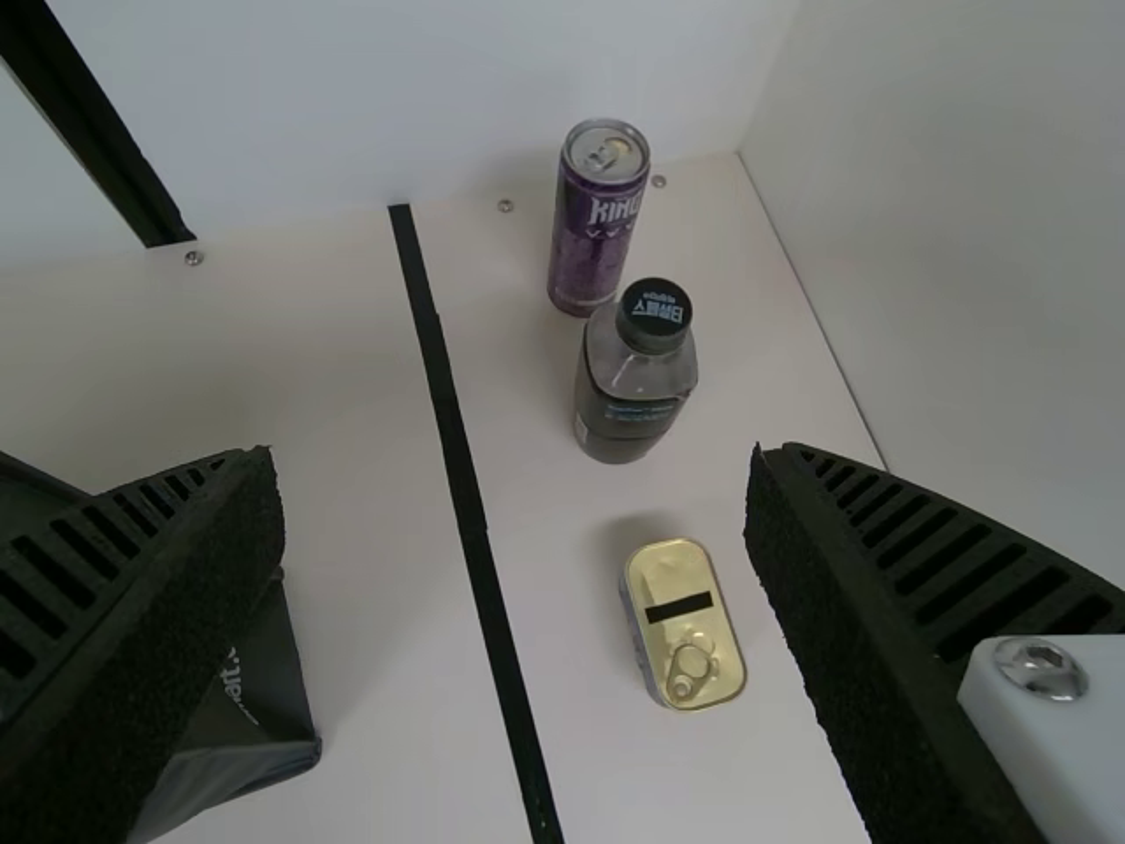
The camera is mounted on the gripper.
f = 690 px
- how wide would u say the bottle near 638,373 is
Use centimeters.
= 6.8
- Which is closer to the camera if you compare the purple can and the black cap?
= black cap
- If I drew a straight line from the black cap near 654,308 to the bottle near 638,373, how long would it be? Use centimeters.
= 4.0
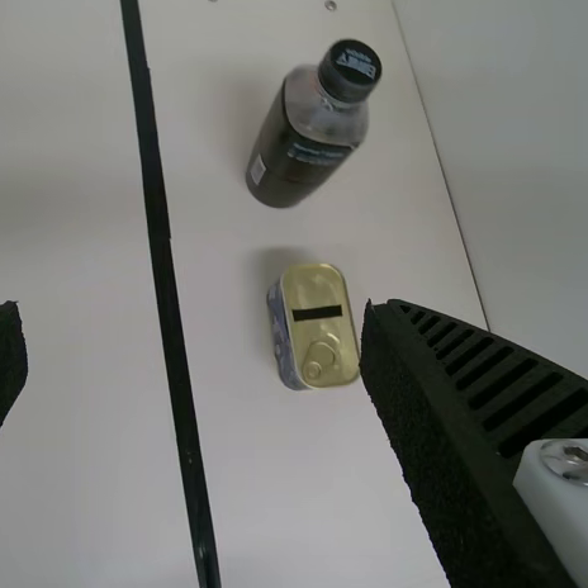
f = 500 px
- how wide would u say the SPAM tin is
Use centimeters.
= 6.4
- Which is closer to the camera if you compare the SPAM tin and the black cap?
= black cap
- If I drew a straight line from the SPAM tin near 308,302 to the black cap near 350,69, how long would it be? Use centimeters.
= 17.3
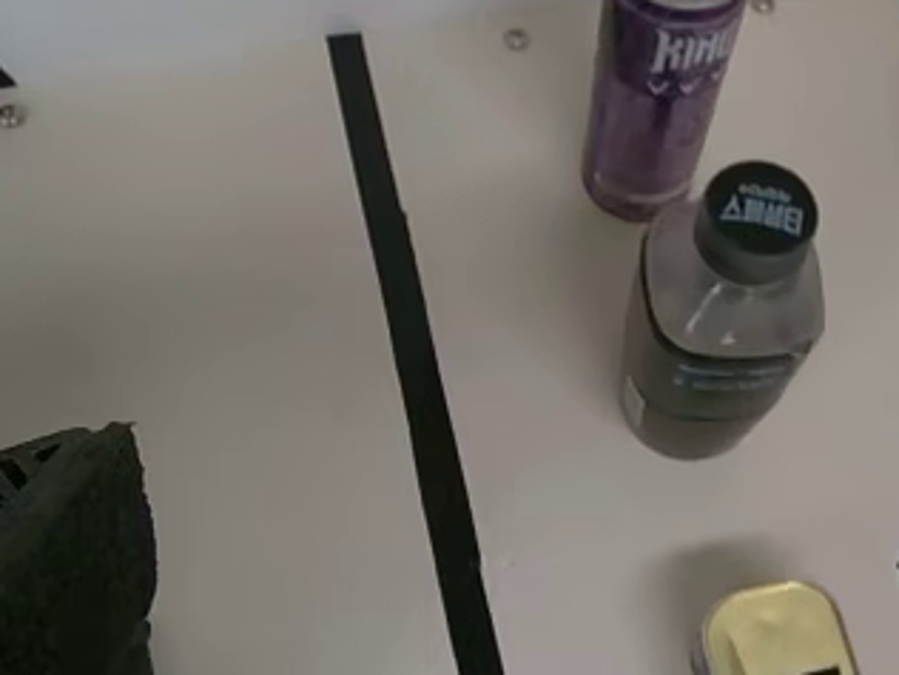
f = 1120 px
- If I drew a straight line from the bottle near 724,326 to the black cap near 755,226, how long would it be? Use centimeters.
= 4.2
